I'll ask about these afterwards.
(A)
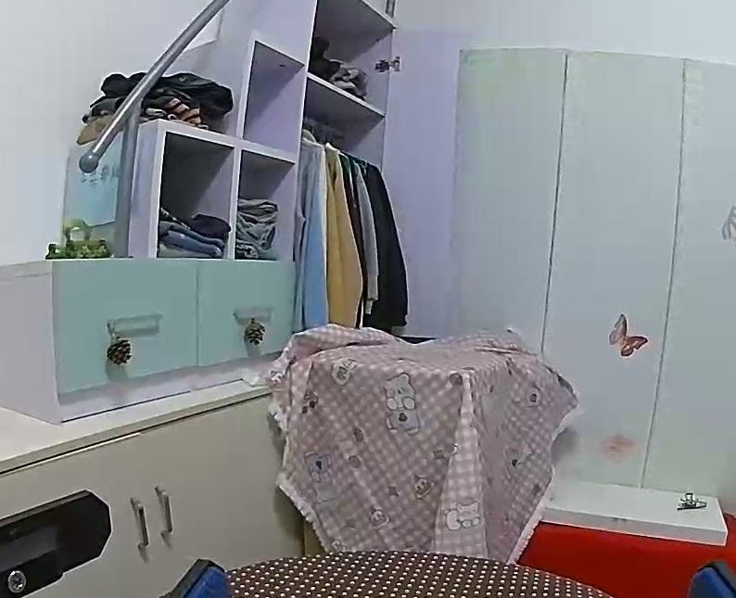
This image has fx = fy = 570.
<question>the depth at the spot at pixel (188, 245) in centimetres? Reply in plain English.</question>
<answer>The distance from the camera to the spot at pixel (188, 245) is 121cm.</answer>
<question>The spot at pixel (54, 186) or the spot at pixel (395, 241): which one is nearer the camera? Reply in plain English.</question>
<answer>Between the spot at pixel (395, 241) and the spot at pixel (54, 186), the nearer to the camera turns out to be the spot at pixel (54, 186).</answer>
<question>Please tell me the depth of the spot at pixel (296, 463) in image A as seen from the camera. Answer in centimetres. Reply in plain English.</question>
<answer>The depth of the spot at pixel (296, 463) in image A is 132cm.</answer>
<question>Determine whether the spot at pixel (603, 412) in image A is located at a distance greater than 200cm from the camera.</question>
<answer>no</answer>
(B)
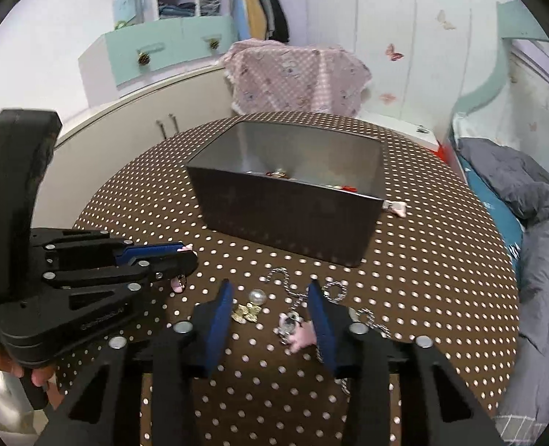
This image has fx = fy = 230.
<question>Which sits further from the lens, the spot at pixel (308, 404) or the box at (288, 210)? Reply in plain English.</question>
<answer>Of the box at (288, 210) and the spot at pixel (308, 404), the one farther from the camera is the box at (288, 210).</answer>
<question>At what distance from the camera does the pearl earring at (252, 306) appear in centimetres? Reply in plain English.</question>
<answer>Seen from the camera, the pearl earring at (252, 306) lies at a depth of 15cm.</answer>
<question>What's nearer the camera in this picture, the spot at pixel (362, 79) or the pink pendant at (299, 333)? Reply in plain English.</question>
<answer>Checking the spot at pixel (362, 79) against the pink pendant at (299, 333), the one with less depth is the pink pendant at (299, 333).</answer>
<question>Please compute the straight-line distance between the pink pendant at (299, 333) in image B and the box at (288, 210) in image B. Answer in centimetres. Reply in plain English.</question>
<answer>As the crow flies, the pink pendant at (299, 333) in image B to the box at (288, 210) in image B is 8cm.</answer>
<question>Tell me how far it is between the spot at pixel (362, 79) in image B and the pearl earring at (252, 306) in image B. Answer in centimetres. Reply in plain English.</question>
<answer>distance from the spot at pixel (362, 79) in image B to the pearl earring at (252, 306) in image B is roughly 146cm</answer>
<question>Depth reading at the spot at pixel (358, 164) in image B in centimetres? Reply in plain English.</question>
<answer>The camera sees the spot at pixel (358, 164) in image B at a depth of 20cm.</answer>
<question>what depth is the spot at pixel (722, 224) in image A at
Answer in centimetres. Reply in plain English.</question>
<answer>The range from the camera to the spot at pixel (722, 224) in image A is 152cm.</answer>
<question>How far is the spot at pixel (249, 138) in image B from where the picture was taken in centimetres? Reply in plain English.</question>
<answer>The camera's distance to the spot at pixel (249, 138) in image B comes out to 22cm.</answer>
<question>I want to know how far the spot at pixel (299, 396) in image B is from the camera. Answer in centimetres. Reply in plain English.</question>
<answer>The z-distance from the camera to the spot at pixel (299, 396) in image B is 10cm.</answer>
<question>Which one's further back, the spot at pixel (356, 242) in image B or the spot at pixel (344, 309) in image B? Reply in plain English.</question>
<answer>From the camera's viewpoint, the farther of the spot at pixel (356, 242) in image B and the spot at pixel (344, 309) in image B is the spot at pixel (356, 242) in image B.</answer>
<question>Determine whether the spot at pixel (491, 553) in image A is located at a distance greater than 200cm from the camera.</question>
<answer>no</answer>
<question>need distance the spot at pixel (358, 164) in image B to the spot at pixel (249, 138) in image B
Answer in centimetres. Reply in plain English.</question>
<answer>Measured point to point, the spot at pixel (358, 164) in image B and the spot at pixel (249, 138) in image B are 11cm apart.</answer>
